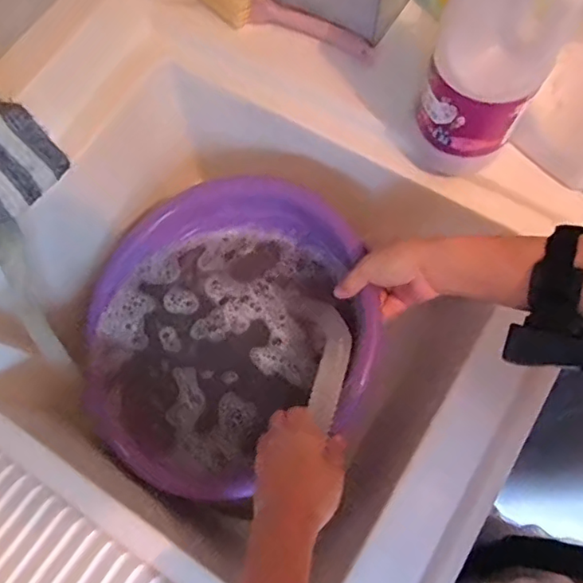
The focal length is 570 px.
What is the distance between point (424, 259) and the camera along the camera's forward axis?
1.601ft

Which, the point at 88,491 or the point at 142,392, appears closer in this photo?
the point at 88,491

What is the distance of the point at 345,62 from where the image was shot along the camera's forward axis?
24.55 inches

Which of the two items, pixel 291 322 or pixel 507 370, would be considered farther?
pixel 291 322

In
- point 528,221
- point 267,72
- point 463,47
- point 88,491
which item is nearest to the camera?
point 463,47

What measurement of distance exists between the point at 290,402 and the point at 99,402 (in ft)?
0.68

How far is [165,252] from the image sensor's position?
2.209ft

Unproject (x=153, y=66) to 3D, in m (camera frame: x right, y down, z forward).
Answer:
(-0.158, -0.257, 0.651)

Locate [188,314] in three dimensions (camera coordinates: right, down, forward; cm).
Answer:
(-12.0, 2.8, 65.6)

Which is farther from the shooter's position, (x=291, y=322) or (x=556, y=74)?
(x=291, y=322)

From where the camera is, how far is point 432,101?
51.6 centimetres

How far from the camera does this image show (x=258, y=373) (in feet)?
2.07

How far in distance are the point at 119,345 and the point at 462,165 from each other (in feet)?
1.38

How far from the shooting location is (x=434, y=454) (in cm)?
50.4

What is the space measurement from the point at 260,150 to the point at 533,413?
424mm

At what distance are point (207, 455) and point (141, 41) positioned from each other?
1.502 ft

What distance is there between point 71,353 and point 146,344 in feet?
0.27

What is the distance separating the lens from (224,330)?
652 mm

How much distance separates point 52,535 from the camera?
532mm

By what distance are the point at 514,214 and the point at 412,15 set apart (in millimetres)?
250

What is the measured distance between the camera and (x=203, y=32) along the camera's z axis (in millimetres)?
635

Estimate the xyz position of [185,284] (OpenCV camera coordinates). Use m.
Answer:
(-0.126, -0.008, 0.665)

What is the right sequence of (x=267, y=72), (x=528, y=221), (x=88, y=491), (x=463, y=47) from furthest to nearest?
(x=267, y=72), (x=528, y=221), (x=88, y=491), (x=463, y=47)
